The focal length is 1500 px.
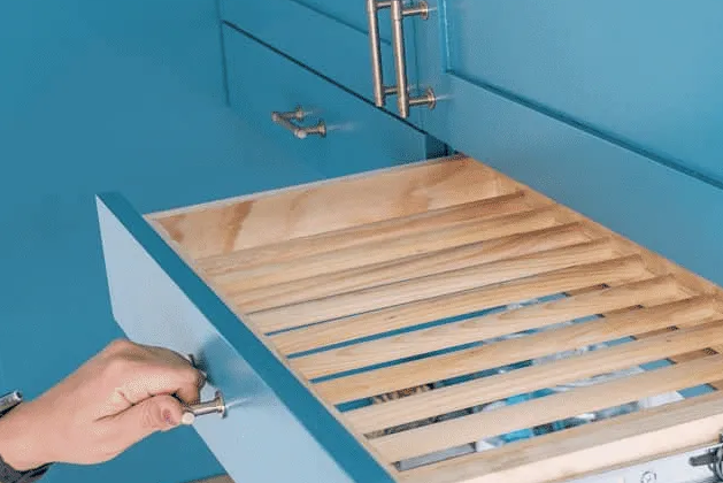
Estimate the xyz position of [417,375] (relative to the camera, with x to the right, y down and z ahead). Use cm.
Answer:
(4, 8, 93)

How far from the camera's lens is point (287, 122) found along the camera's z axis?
157cm

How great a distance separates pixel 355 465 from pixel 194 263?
0.44 m

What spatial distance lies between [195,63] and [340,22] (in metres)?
0.54

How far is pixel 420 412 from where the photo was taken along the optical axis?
0.87 meters

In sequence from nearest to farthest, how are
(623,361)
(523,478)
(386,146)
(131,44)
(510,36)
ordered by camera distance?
(523,478), (623,361), (510,36), (386,146), (131,44)

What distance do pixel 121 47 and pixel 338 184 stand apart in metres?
0.73

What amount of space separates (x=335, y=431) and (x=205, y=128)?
1230mm

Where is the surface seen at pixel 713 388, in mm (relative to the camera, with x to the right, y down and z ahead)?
(212, 88, 891)

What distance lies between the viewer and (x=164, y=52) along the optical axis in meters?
1.90

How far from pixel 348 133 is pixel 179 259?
0.45 meters

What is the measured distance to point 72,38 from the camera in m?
1.87

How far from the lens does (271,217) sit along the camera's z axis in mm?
1232

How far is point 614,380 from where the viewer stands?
0.87 meters

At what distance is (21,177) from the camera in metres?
1.87

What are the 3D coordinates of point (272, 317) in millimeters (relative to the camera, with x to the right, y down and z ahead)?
(-60, 53, 1039)

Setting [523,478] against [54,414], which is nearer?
[523,478]

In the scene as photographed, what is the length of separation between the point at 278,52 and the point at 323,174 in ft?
0.51

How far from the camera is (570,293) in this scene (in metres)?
1.05

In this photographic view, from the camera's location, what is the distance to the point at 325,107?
150 cm

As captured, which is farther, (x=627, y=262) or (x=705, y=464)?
(x=627, y=262)

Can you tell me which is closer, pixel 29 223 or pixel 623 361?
pixel 623 361

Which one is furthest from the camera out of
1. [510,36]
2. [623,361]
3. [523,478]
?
[510,36]
